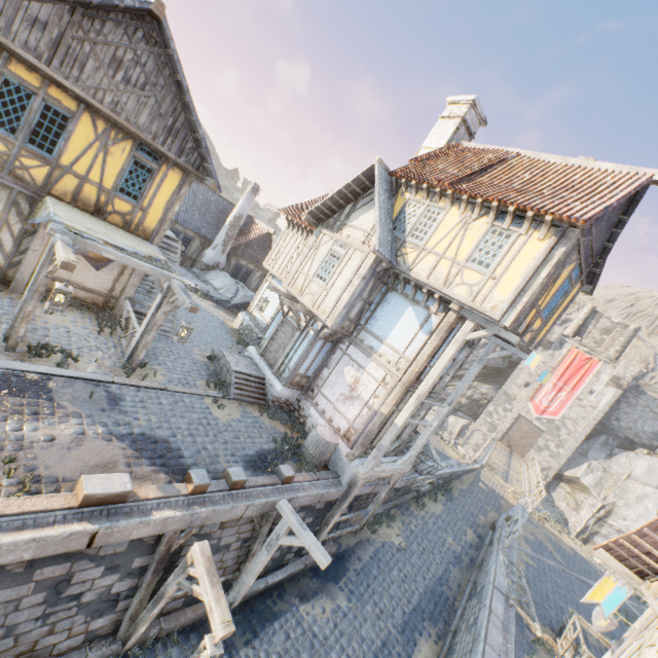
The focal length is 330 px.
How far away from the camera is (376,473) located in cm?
1100

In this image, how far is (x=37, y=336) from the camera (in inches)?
344

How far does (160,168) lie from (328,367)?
894 centimetres

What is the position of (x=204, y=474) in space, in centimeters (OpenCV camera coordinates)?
(-275, 320, 723)

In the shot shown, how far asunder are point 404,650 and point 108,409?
11.1 m

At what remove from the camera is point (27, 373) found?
7434mm

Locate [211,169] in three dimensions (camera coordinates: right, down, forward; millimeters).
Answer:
(-3874, -5262, 10828)

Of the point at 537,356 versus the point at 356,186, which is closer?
the point at 537,356

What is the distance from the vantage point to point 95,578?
594 centimetres

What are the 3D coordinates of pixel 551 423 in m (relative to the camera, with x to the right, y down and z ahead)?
(24.69, 10.44, 36.50)

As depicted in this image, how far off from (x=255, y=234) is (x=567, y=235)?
69.4 ft

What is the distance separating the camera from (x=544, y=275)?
28.3 ft

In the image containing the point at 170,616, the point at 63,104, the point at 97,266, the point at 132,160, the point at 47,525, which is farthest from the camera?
the point at 97,266

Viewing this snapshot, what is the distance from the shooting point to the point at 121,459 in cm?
688

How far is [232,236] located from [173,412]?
17.4 meters

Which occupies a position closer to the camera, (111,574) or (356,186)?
(111,574)

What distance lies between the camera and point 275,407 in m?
12.6

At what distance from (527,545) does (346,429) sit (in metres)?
11.7

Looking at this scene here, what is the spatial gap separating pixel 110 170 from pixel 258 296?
388 inches

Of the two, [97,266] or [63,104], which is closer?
[63,104]

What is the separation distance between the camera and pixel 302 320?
13.2 m

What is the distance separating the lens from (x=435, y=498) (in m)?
17.2

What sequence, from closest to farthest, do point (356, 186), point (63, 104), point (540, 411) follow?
point (63, 104) → point (356, 186) → point (540, 411)
